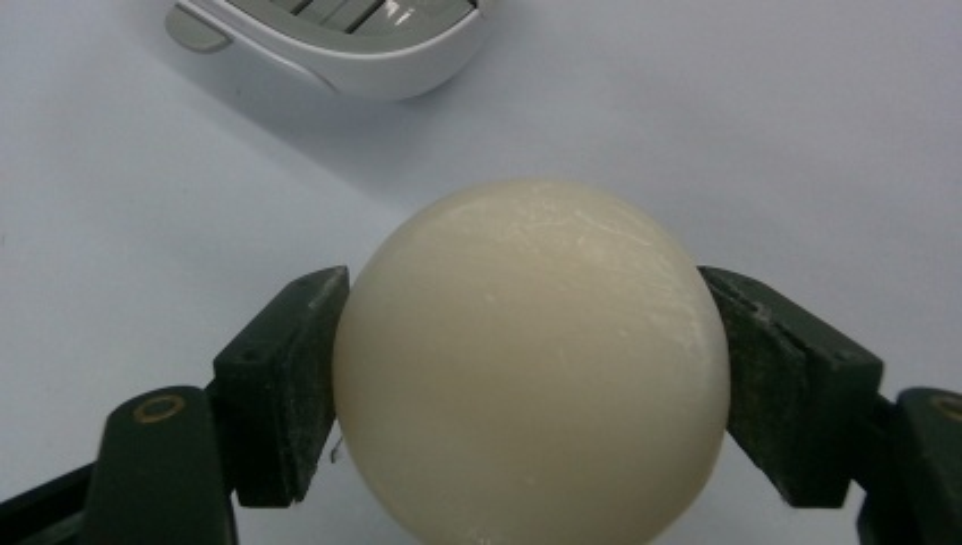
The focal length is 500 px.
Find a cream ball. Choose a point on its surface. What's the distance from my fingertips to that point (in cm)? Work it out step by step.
Where the fingertips would meet: at (519, 300), depth ≈ 11.2 cm
Cream ball: at (532, 350), depth ≈ 7.6 cm
Ahead = object depth − fingertip depth = 7.6 − 11.2 = -3.6 cm
Right of the fingertips ≈ -0.1 cm
Down from the fingertips ≈ 0.6 cm
Distance = √(ahead² + right² + down²) = √((-3.6)² + (-0.1)² + 0.6²) = 3.7 cm
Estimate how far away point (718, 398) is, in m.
0.078
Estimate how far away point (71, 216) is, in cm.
17.9
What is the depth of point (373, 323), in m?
0.081
